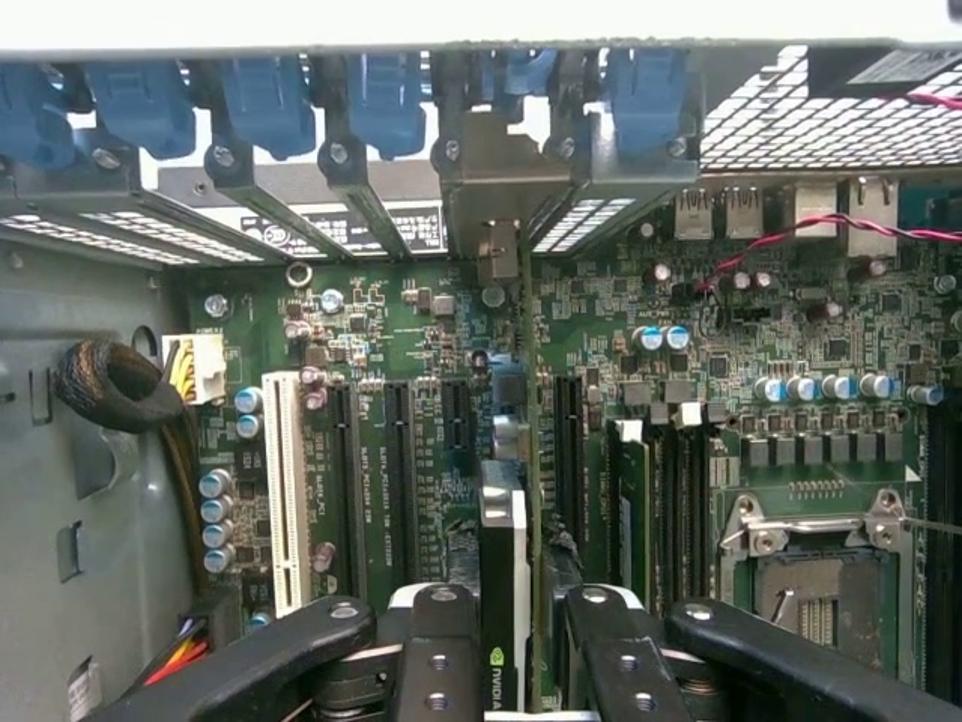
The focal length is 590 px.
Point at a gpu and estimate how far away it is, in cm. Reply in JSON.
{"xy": [505, 593], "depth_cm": 14.3}
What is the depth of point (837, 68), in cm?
8.3
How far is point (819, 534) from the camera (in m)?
0.223
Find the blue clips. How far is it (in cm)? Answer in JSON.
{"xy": [385, 100], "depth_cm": 9.3}
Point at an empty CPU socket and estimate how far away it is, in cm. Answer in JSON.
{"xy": [821, 581], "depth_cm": 22.5}
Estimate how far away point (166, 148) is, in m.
0.098
